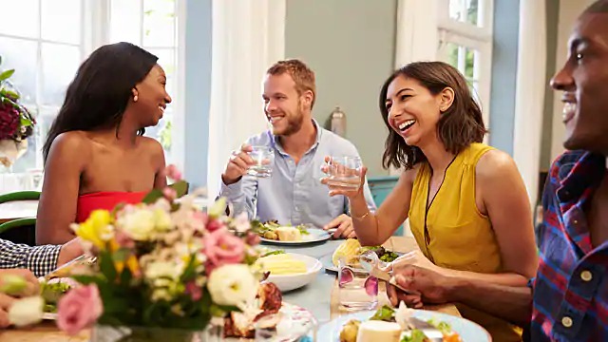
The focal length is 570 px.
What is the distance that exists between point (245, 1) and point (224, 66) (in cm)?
36

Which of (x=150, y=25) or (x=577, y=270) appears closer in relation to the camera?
(x=577, y=270)

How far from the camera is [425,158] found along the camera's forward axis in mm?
1851

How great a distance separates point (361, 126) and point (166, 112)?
138 centimetres

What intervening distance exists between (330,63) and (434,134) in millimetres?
2143

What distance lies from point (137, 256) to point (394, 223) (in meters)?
1.41

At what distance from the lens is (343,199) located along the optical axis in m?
2.55

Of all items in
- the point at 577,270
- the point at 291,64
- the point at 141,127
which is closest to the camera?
the point at 577,270

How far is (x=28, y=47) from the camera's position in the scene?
304cm

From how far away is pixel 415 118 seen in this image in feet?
5.58

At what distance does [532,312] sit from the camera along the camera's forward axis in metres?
1.24

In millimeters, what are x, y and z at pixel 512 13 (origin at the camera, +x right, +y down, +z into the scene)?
(2084, -1571, 5746)

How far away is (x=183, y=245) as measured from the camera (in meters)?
0.64

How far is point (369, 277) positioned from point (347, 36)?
9.39ft

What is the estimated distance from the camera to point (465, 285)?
135 centimetres

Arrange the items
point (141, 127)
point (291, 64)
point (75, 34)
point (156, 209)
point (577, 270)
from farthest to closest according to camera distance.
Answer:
point (75, 34) > point (291, 64) > point (141, 127) > point (577, 270) > point (156, 209)

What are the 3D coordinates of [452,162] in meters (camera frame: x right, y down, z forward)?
(0.43, -0.02, 1.67)

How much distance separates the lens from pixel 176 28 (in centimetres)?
334

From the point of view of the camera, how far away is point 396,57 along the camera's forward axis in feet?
13.9

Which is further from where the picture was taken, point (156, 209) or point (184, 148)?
point (184, 148)

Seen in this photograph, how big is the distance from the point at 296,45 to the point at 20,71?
154 centimetres

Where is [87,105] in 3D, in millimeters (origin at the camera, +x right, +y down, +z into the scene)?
(-686, -207, 1825)

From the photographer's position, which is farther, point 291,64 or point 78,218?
point 291,64
